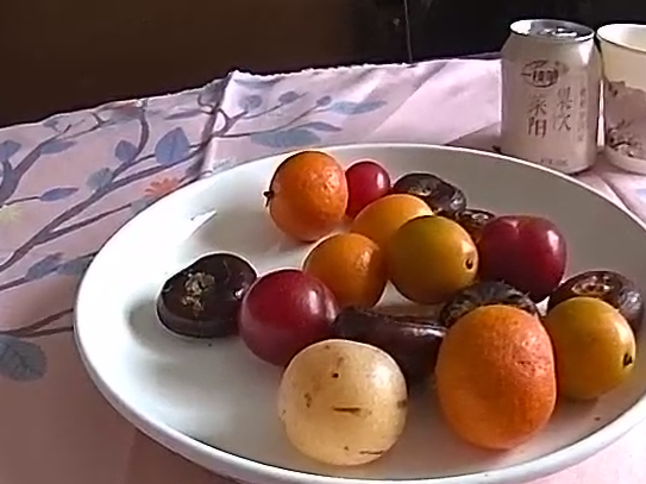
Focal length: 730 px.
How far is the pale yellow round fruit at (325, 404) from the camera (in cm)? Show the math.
Real size ≈ 4.1 cm
Opposite edges: (277, 404), (406, 404)
Size in pixels = 406 − 277 = 129 px
Distance from the camera = focal length × real size ÷ size in pixels = 730 × 4.1 ÷ 129 = 23.2 cm
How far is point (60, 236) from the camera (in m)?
0.44
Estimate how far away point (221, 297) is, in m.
0.31
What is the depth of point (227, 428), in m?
0.27
